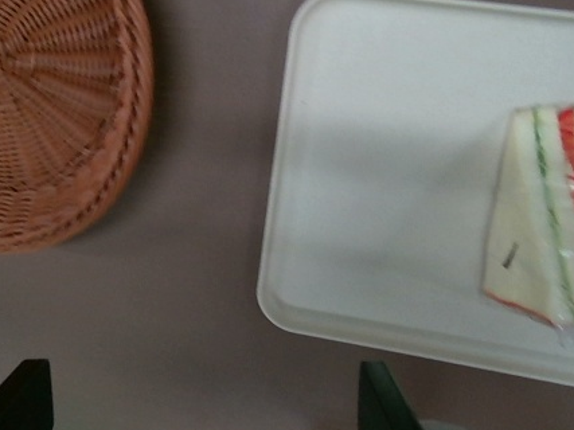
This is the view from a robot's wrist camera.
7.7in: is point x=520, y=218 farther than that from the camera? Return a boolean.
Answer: true
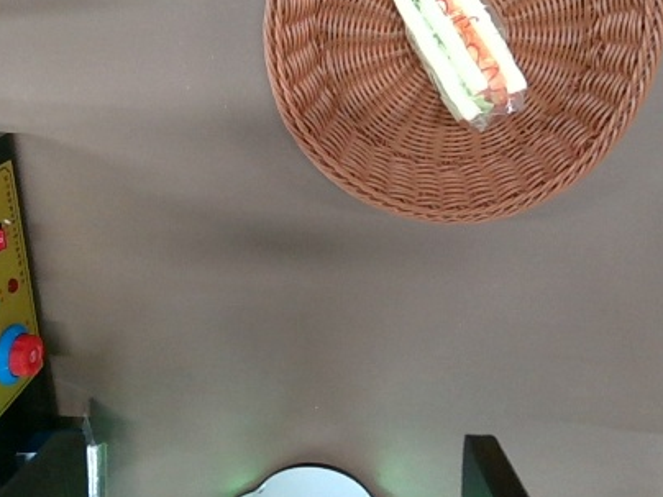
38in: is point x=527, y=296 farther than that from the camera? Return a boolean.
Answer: false
